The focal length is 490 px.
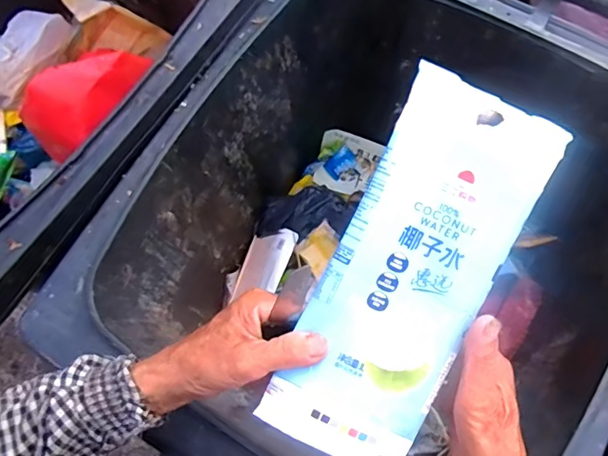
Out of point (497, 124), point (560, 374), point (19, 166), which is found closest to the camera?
point (497, 124)

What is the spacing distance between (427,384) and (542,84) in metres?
0.471

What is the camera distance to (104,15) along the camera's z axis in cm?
92.1

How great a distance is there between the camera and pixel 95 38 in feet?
3.096

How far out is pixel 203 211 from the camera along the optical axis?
2.375 feet

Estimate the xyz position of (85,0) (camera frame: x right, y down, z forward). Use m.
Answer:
(-0.401, -0.417, 0.925)

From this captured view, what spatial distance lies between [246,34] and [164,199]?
224 millimetres

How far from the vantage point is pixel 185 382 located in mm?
364

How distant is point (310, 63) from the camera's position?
2.439 feet

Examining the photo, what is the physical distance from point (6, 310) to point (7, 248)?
7.2 cm

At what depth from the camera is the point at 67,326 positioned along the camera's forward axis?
498mm

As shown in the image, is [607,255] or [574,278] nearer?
[607,255]

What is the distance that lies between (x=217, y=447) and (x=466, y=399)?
248 millimetres

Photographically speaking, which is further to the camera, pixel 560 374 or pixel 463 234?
pixel 560 374

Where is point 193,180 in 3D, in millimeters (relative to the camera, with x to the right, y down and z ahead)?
(-145, -63, 652)

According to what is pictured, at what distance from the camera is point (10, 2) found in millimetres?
852

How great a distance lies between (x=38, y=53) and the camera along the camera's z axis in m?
0.882

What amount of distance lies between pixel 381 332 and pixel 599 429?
0.842 ft

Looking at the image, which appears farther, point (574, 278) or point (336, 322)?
point (574, 278)

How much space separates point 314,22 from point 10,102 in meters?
0.561

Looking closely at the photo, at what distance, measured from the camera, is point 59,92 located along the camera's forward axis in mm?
746

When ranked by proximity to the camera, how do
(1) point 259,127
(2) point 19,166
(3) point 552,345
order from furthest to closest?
(2) point 19,166 > (1) point 259,127 > (3) point 552,345

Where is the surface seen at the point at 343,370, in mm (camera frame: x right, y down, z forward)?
(31, 108, 367)
